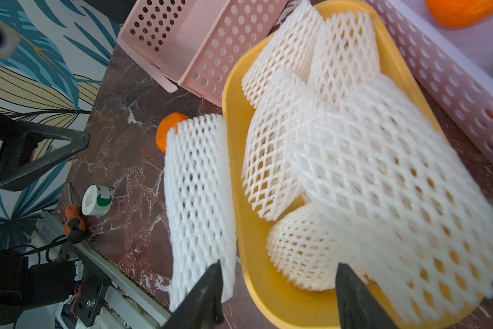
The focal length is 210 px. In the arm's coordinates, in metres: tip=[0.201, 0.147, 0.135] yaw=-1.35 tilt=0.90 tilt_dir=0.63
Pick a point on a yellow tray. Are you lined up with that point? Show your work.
Yellow tray: pixel (274, 299)
Going straight down, the gripper lands at: (322, 258)
Offset right in the image ≈ -0.039 m
Offset up in the image ≈ -0.029 m
Image right, in the arm's axes = (cos(yaw), sin(yaw)) = (cos(-1.35), sin(-1.35)) = (0.219, -0.976)
Image up, in the arm's axes = (-sin(yaw), cos(yaw)) = (0.976, 0.219)
Move = offset right · image right + offset up · image up = -0.039 · (0.219, -0.976) + (-0.029) · (0.976, 0.219) = (-0.037, 0.032) m
Target = tip + move = (0.201, 0.147) + (-0.037, 0.032) = (0.164, 0.179) m
Distance to move = √((-0.037)² + 0.032²) = 0.049 m
Lined up (within 0.02 m)? 0.049 ≥ 0.02, so no
